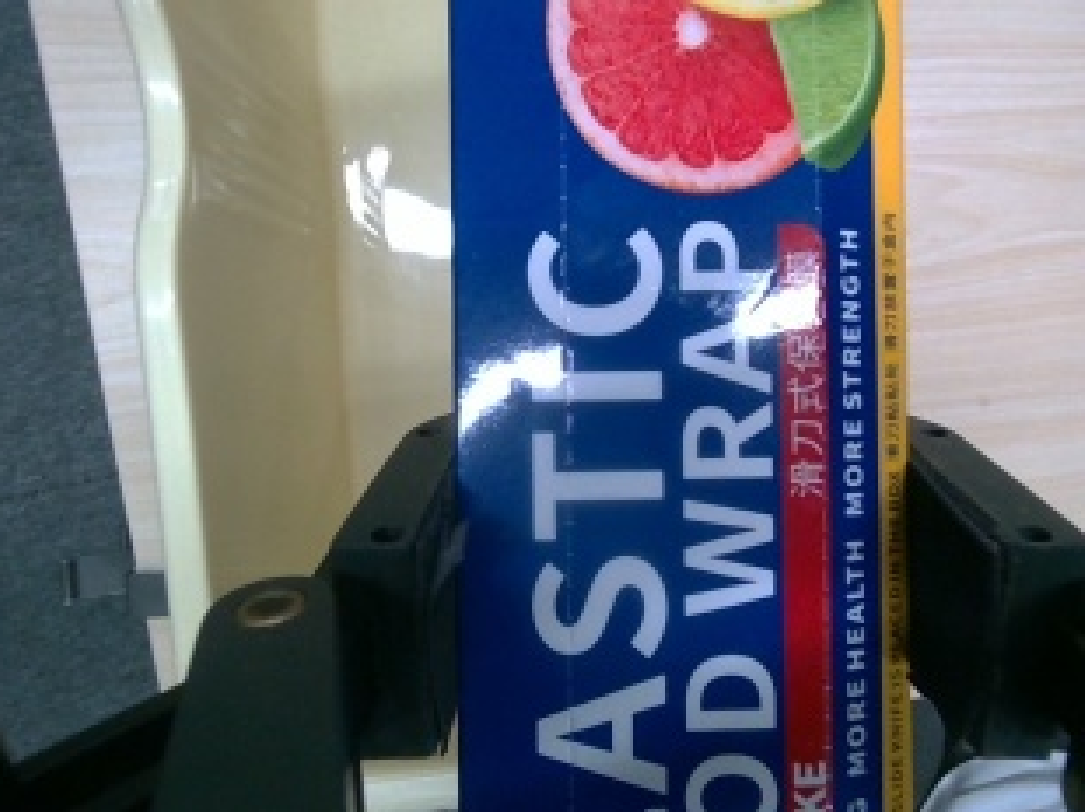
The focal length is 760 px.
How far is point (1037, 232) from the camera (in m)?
0.370
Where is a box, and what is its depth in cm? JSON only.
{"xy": [684, 355], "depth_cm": 8.4}
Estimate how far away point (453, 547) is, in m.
0.082
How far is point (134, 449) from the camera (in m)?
0.323
